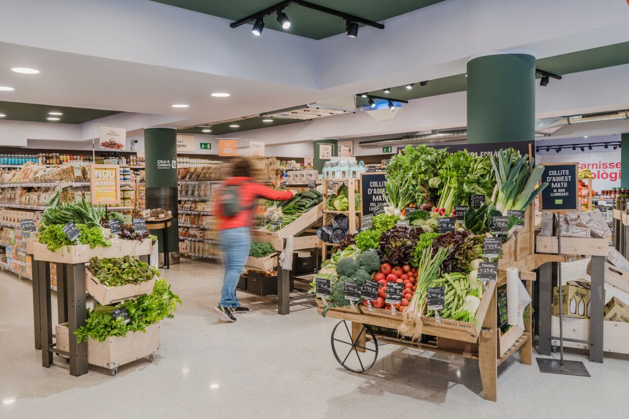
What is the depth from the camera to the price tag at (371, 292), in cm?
311.5
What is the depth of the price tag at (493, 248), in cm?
311.1
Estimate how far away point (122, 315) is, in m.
3.809
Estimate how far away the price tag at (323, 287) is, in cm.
338.7
